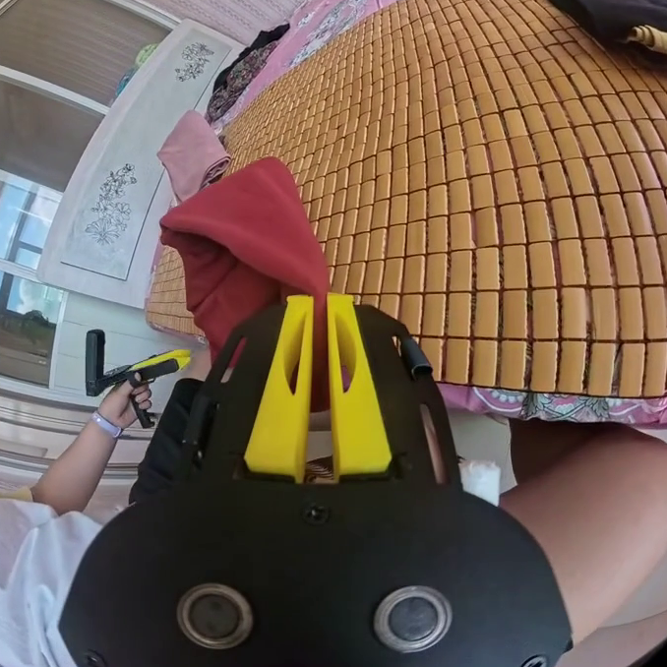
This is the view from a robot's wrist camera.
By what amount is the spot at pixel [279, 142] deeper than the spot at pixel [310, 165]? 86 mm
Going by depth from the camera, is the spot at pixel [466, 128] the nearer one relative to the spot at pixel [276, 49]? Return a boolean. true
What's the camera's distance to the spot at pixel [169, 126]? 964 mm
Estimate the camera's range to the spot at pixel [352, 420]. 72 mm
What distance is the spot at pixel [258, 438] from the camera at? 66 mm
